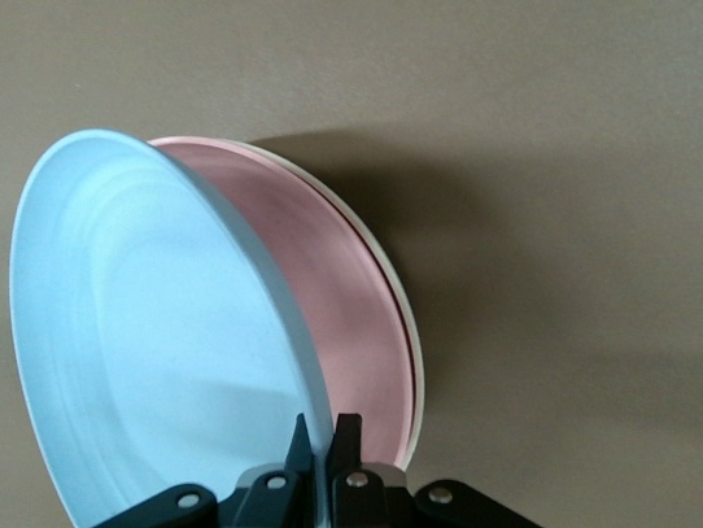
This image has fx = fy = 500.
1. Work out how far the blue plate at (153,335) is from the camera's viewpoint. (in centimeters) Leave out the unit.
21.3
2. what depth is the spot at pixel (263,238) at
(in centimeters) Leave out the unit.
19.6
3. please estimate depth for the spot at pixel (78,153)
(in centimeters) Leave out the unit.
17.6
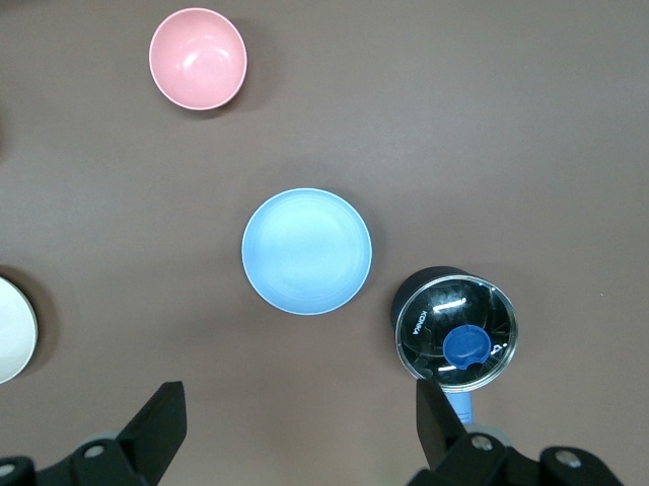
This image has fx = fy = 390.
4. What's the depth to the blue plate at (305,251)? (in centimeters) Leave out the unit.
61.9
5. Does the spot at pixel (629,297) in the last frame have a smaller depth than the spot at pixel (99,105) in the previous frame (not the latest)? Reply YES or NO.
NO
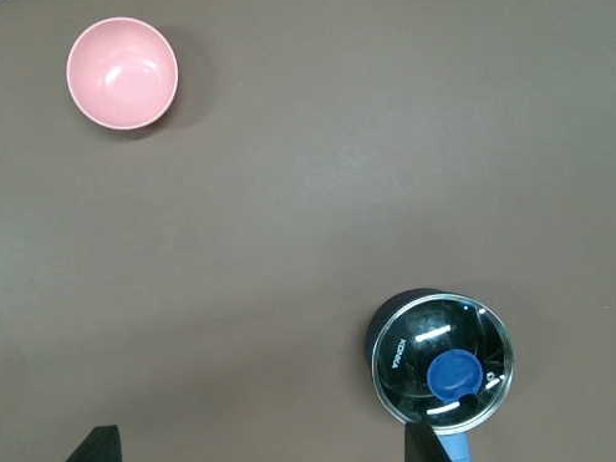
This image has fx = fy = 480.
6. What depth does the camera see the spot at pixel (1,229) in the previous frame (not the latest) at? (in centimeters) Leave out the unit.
63.0
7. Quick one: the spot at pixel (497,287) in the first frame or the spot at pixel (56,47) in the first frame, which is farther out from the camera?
spot at pixel (56,47) in the first frame
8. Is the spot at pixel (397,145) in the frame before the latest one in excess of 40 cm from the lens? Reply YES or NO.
YES
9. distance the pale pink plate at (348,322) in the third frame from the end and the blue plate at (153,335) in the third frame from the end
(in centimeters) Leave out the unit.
8.4
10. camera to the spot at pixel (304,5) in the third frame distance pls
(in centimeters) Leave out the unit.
65.0
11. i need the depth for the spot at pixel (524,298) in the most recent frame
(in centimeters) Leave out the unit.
65.8
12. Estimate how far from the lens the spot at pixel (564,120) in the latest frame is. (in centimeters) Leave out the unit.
65.8
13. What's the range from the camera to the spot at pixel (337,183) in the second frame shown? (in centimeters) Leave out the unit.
60.9
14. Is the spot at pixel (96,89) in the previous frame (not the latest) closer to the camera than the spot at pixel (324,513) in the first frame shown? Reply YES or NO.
NO
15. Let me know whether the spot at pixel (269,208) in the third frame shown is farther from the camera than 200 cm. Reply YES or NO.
NO
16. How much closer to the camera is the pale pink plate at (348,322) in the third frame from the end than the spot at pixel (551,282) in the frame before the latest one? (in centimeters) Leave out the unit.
41.8
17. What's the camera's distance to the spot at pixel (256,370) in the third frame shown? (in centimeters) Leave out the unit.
64.9
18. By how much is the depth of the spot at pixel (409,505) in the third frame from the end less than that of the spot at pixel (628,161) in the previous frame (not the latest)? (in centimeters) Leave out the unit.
47.5
